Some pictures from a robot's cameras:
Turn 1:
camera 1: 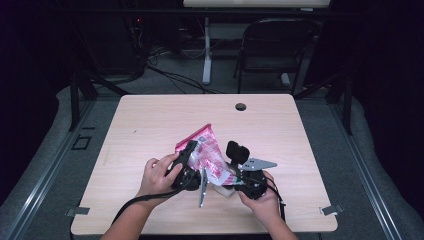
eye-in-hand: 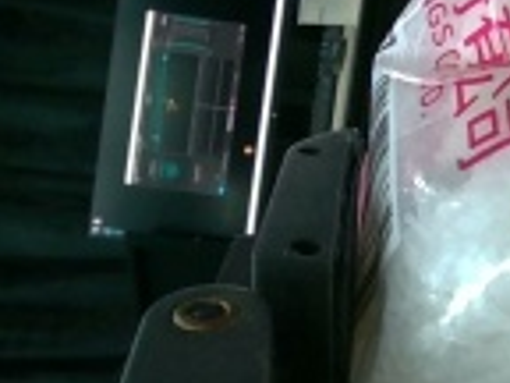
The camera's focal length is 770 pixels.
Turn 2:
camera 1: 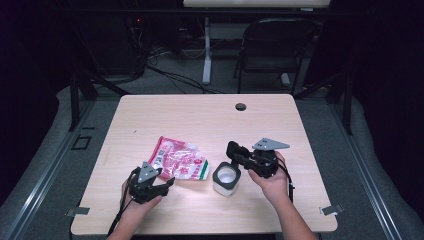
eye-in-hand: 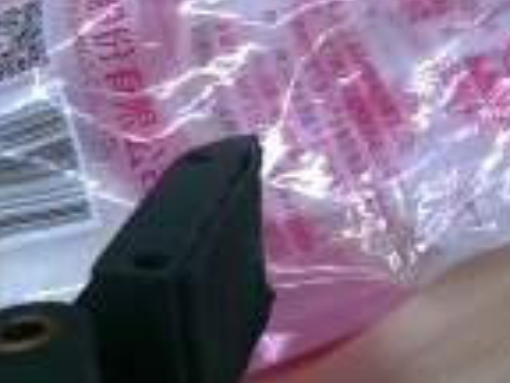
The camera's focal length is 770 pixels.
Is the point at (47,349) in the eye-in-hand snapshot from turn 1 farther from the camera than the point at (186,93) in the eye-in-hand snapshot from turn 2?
yep
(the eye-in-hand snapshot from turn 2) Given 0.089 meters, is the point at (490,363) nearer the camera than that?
nope
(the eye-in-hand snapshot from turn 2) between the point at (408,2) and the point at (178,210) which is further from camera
the point at (408,2)
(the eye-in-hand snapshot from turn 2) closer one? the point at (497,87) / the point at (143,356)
the point at (143,356)
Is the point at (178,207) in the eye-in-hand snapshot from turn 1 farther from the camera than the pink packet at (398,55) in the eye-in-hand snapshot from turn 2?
yep
